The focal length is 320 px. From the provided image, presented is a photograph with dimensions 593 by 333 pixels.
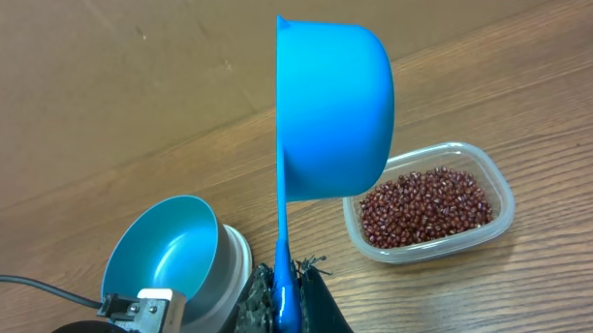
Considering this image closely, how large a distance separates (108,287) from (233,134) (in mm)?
351

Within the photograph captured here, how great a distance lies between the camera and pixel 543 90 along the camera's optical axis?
0.43 m

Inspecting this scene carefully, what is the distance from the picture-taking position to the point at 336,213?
17.19 inches

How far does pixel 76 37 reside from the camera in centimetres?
51.5

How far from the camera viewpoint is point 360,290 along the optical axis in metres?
0.36

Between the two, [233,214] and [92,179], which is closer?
[233,214]

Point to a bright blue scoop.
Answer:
(331,109)

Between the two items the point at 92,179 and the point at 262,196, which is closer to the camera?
the point at 262,196

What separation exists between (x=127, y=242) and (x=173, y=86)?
0.31 metres

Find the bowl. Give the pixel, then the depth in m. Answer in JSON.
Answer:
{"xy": [166, 251], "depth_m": 0.449}

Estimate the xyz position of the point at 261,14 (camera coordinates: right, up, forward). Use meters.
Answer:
(-0.058, 0.250, 0.512)

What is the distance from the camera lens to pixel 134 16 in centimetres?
49.9

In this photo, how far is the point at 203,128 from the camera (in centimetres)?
67.6

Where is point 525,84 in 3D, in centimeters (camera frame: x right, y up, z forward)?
(32.7, 11.7, 44.5)

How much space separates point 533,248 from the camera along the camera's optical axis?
12.72 inches

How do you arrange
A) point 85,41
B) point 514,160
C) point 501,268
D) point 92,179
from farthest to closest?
point 92,179 > point 85,41 > point 514,160 > point 501,268

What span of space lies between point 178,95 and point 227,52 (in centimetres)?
13.7

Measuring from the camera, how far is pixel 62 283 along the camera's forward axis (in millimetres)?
566

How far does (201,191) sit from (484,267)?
0.45 meters
